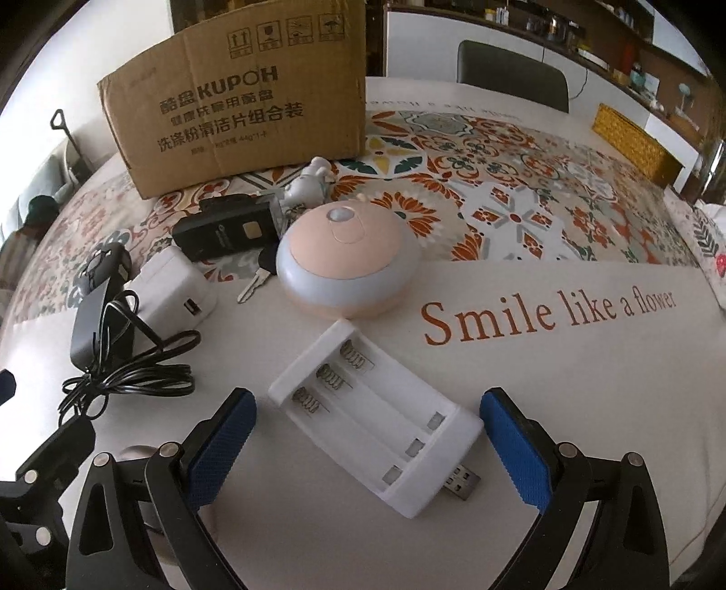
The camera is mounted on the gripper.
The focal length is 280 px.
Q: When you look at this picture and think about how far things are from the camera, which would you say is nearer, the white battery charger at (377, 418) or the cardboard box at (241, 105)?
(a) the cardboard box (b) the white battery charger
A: b
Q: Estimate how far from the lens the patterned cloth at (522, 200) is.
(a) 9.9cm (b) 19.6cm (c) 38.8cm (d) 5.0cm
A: b
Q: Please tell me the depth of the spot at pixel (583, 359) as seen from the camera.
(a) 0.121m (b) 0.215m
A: a
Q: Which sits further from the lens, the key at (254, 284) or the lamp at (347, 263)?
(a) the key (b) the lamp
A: a
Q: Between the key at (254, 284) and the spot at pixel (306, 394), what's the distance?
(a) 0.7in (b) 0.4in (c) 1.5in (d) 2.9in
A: d
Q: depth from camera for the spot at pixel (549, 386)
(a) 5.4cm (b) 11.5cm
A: b
